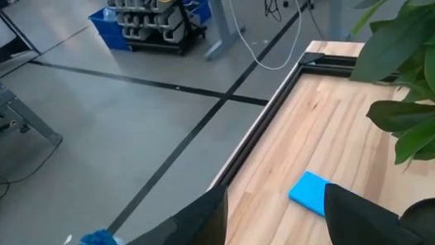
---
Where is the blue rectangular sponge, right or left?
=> right
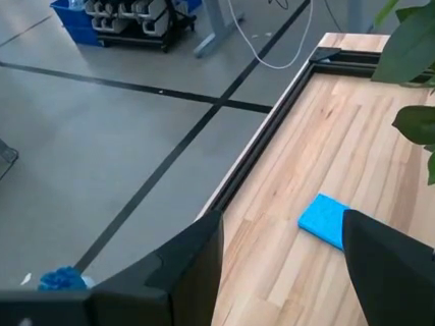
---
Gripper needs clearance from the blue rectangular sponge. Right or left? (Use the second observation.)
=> left
